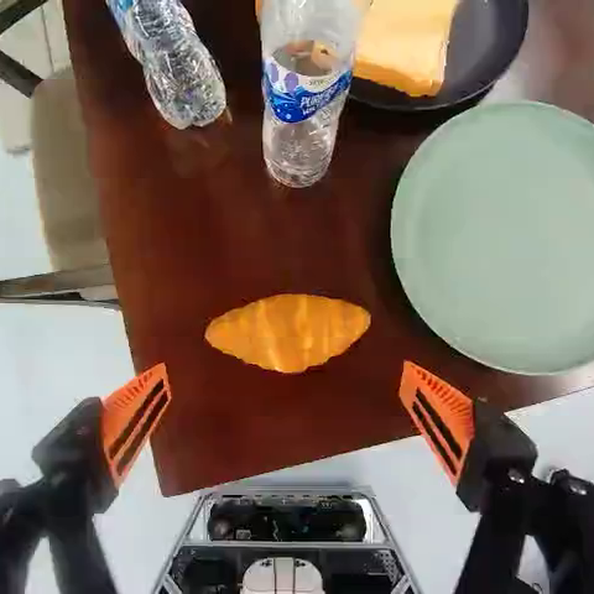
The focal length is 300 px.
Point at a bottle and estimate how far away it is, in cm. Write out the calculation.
Location: (186, 86)
Edge pixels: (143, 69), (200, 42)
Apparent size = √((200 − 143)² + (69 − 42)²) = 63 px
Actual size ≈ 5.4 cm
Depth = focal length × actual size ÷ apparent size = 300 × 5.4 ÷ 63 = 25.7 cm
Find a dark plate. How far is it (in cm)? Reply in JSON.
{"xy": [488, 27], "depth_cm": 29.3}
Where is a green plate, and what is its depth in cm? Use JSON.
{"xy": [526, 228], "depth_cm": 27.8}
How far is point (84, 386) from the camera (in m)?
0.980
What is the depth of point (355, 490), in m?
0.964
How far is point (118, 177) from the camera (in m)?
0.287
